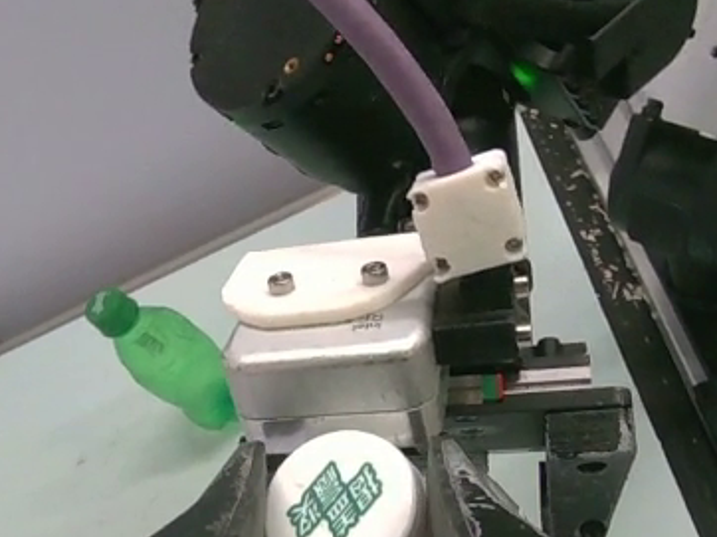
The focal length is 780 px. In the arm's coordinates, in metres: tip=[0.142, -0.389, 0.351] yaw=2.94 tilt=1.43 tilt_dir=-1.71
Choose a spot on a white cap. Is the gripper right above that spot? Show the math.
White cap: pixel (345, 526)
Spot straight below the gripper: (353, 460)
Gap right in the picture ≈ 0.002 m
Gap up in the picture ≈ -0.016 m
Picture right, in the arm's axes = (cos(yaw), sin(yaw)) = (cos(2.94), sin(2.94)) = (-0.980, 0.200)
Picture up, in the arm's axes = (-sin(yaw), cos(yaw)) = (-0.200, -0.980)
Move = gap right × picture right + gap up × picture up = 0.002 × (-0.980, 0.200) + (-0.016) × (-0.200, -0.980) = (0.001, 0.016) m
Goal = tip + move = (0.142, -0.389) + (0.001, 0.016) = (0.143, -0.373) m
Length of the move = √(0.001² + 0.016²) = 0.016 m
Lined up (within 0.02 m)? 0.016 < 0.02, so yes
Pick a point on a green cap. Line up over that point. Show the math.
Green cap: pixel (111, 312)
Spot straight below the gripper: (353, 460)
Gap right in the picture ≈ -0.272 m
Gap up in the picture ≈ 0.235 m
Picture right, in the arm's axes = (cos(yaw), sin(yaw)) = (cos(2.94), sin(2.94)) = (-0.980, 0.200)
Picture up, in the arm's axes = (-sin(yaw), cos(yaw)) = (-0.200, -0.980)
Move = gap right × picture right + gap up × picture up = -0.272 × (-0.980, 0.200) + 0.235 × (-0.200, -0.980) = (0.220, -0.285) m
Goal = tip + move = (0.142, -0.389) + (0.220, -0.285) = (0.362, -0.674) m
Length of the move = √(0.220² + (-0.285)²) = 0.360 m
Lined up already (within 0.02 m)? 0.360 ≥ 0.02, so no
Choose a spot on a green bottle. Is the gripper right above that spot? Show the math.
Green bottle: pixel (173, 361)
Spot straight below the gripper: (353, 460)
Gap right in the picture ≈ -0.270 m
Gap up in the picture ≈ 0.232 m
Picture right, in the arm's axes = (cos(yaw), sin(yaw)) = (cos(2.94), sin(2.94)) = (-0.980, 0.200)
Picture up, in the arm's axes = (-sin(yaw), cos(yaw)) = (-0.200, -0.980)
Move = gap right × picture right + gap up × picture up = -0.270 × (-0.980, 0.200) + 0.232 × (-0.200, -0.980) = (0.218, -0.281) m
Goal = tip + move = (0.142, -0.389) + (0.218, -0.281) = (0.360, -0.670) m
Length of the move = √(0.218² + (-0.281)²) = 0.356 m
Lined up (within 0.02 m)? 0.356 ≥ 0.02, so no
